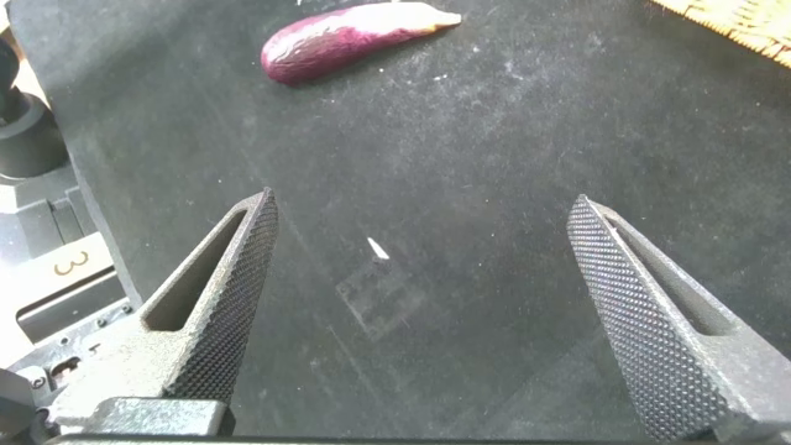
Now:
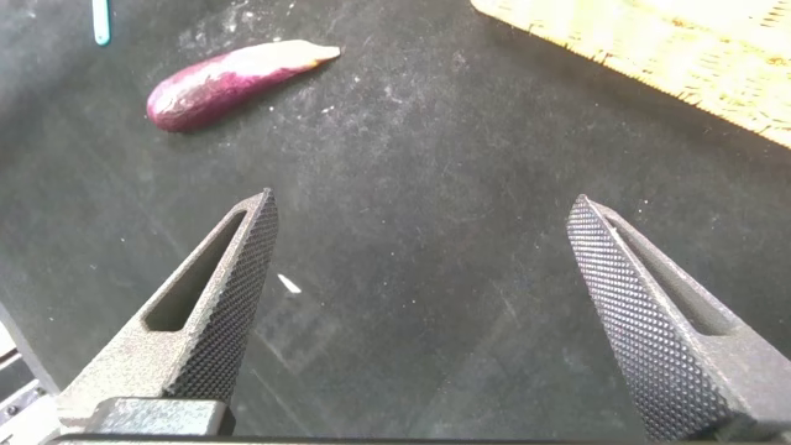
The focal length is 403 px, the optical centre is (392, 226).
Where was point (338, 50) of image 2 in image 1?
[459, 17]
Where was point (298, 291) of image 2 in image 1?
[386, 257]
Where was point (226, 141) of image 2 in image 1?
[331, 97]
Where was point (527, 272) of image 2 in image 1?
hidden
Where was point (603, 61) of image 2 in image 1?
[776, 55]
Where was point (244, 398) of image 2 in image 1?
[316, 353]
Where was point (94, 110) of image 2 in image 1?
[209, 54]
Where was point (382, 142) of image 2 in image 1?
[495, 118]
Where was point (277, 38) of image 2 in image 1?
[398, 0]
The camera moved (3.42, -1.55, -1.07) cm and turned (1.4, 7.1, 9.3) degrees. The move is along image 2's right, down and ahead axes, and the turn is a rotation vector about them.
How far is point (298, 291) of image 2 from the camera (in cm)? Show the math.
In image 1: (386, 257)
Lens distortion: small
Without the rotation = (386, 257) rotated by (-1.4, -7.1, -9.3) degrees = (342, 272)
Parallax in x = 342 - 298 = 44 px
Pixels from centre = 342 - 392 = -50 px
Depth = (focal length × move right - pixels from centre × move ahead) / parallax = (403 × 3.42 - (-50) × (-1.07)) / 44 = (1378.26 - 53.5) / 44 = 1324.76 / 44 = 30.1 cm
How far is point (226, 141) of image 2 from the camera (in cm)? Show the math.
In image 1: (331, 97)
Lens distortion: small
Without the rotation = (331, 97) rotated by (-1.4, -7.1, -9.3) degrees = (260, 120)
Parallax in x = 260 - 226 = 34 px
Pixels from centre = 260 - 392 = -132 px
Depth = (focal length × move right - pixels from centre × move ahead) / parallax = (403 × 3.42 - (-132) × (-1.07)) / 34 = (1378.26 - 141.24) / 34 = 1237.02 / 34 = 36.4 cm
